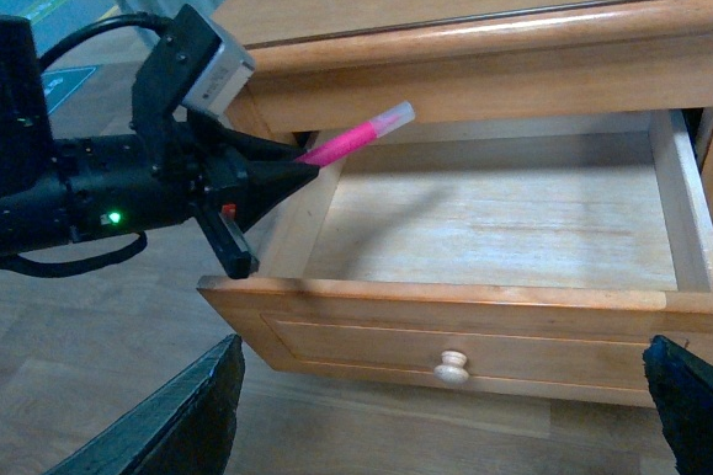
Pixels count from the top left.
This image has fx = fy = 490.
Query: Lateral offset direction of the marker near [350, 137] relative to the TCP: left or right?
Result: left
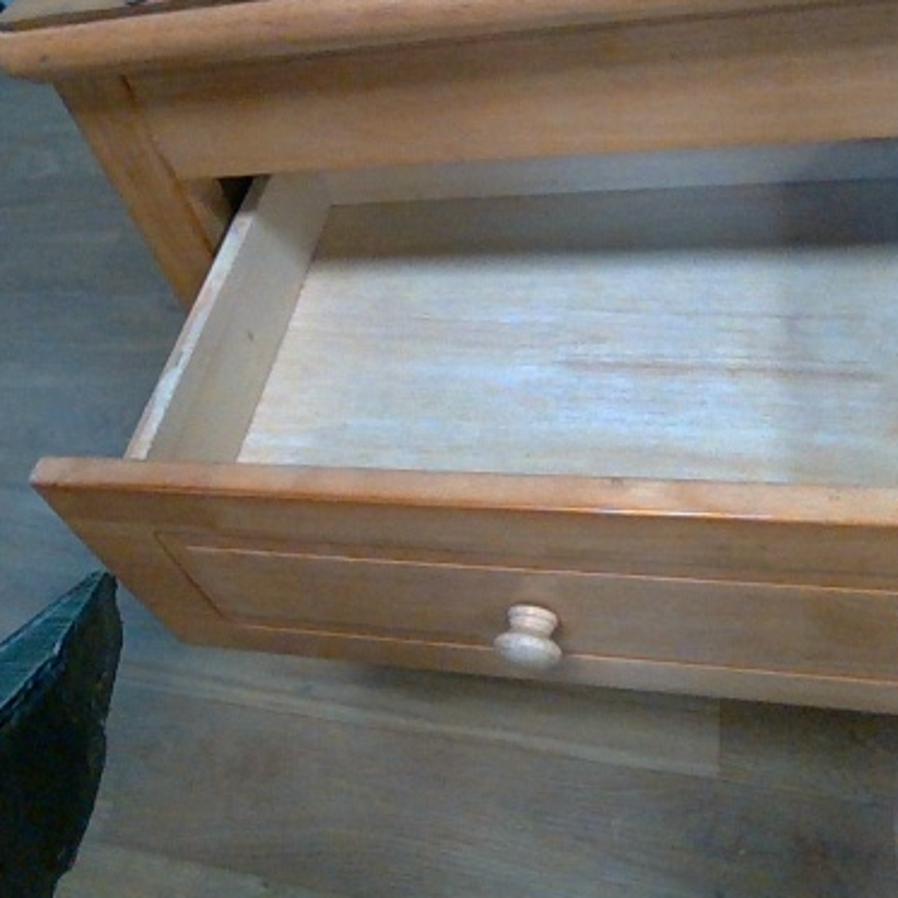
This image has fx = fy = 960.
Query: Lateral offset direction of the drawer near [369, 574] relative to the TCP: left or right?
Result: left
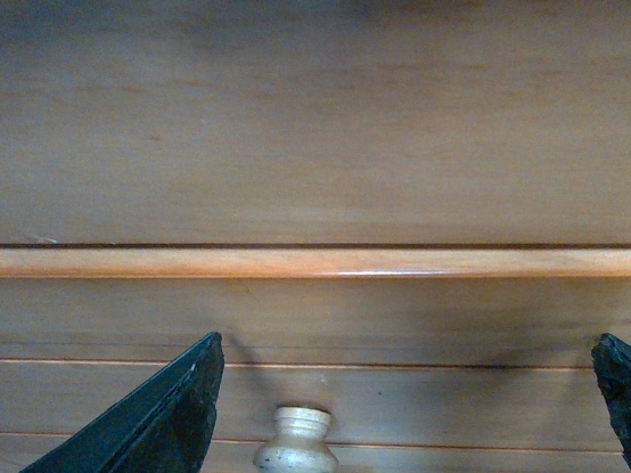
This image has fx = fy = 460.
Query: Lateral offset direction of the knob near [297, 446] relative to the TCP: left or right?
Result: left
